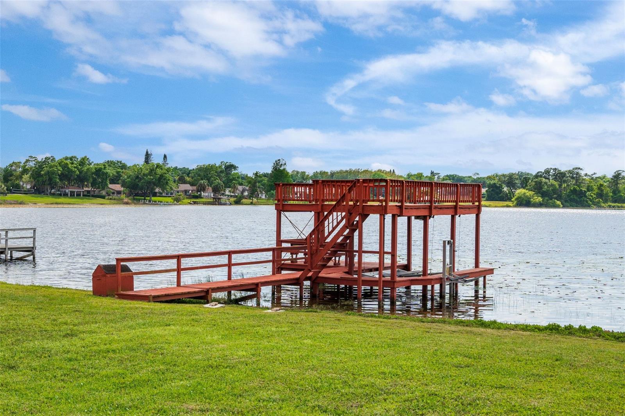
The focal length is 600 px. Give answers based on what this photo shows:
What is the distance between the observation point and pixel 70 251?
4219cm

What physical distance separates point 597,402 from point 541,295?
55.1 ft

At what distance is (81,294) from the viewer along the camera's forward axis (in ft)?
55.0

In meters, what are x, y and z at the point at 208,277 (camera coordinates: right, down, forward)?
(-4.63, 3.10, 26.84)

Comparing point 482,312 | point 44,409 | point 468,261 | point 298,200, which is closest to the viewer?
point 44,409

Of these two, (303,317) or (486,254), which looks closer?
(303,317)

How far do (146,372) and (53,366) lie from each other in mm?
1497

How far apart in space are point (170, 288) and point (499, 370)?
36.1ft

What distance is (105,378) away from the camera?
28.2 ft

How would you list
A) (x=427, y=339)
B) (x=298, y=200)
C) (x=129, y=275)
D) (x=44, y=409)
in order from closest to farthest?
(x=44, y=409), (x=427, y=339), (x=129, y=275), (x=298, y=200)

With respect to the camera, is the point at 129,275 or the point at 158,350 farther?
the point at 129,275

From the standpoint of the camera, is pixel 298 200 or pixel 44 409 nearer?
pixel 44 409

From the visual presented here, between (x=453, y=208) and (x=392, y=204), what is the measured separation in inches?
174

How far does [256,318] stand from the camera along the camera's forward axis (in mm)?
13461

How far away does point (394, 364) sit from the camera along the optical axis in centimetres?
945

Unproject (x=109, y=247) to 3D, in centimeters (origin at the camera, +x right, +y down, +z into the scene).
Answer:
(-1562, 303, 4653)

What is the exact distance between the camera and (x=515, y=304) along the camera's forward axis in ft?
70.1

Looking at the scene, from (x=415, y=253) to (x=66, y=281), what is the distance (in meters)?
26.8

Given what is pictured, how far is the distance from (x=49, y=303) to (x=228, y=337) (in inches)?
224

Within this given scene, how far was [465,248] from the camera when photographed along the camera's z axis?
50.1 meters

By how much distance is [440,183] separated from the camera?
74.9 feet

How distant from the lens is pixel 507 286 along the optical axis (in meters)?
26.7

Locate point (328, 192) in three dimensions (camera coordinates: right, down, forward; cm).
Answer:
(63, -60, 2327)
